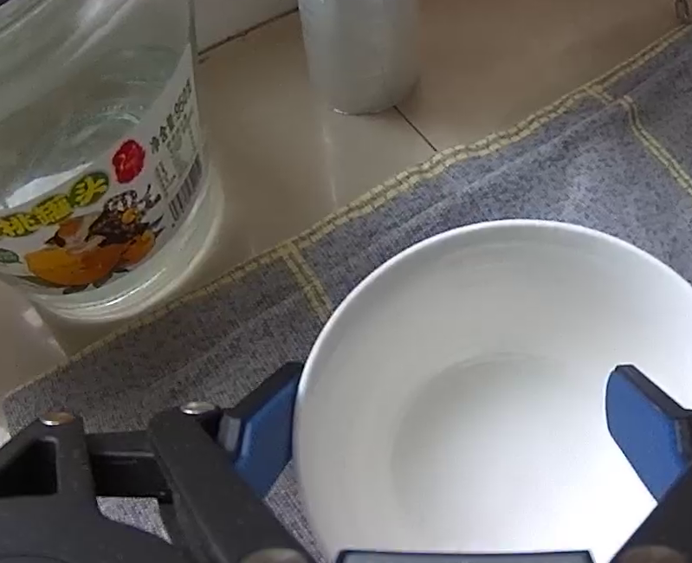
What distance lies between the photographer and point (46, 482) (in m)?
0.090

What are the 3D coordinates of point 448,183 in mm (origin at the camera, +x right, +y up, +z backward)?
(37, 35, -231)

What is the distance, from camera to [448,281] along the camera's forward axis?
0.161m

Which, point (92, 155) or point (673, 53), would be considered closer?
point (92, 155)

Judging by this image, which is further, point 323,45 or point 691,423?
point 323,45

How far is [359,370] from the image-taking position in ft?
0.496

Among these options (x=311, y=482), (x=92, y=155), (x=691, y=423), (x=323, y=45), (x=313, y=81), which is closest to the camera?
(x=691, y=423)

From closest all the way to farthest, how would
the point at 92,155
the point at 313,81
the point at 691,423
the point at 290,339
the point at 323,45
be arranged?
the point at 691,423 → the point at 92,155 → the point at 290,339 → the point at 323,45 → the point at 313,81

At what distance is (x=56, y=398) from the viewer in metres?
0.208

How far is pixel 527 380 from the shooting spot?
165 mm

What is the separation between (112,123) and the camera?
157mm

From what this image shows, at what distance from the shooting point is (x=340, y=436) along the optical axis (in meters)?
0.145

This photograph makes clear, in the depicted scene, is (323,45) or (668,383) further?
(323,45)

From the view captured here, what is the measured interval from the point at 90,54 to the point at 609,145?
188 mm

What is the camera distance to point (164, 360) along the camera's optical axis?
21.2 centimetres

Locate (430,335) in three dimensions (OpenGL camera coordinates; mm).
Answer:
(21, -14, -163)

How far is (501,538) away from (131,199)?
13.4cm

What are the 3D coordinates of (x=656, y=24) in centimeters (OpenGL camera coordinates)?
(14.9, 12.6, -27.3)

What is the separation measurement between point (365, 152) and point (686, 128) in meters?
0.135

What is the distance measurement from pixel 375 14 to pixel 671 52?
0.147m

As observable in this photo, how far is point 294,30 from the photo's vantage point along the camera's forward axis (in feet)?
0.949

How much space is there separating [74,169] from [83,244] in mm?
30

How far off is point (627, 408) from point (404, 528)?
0.194ft
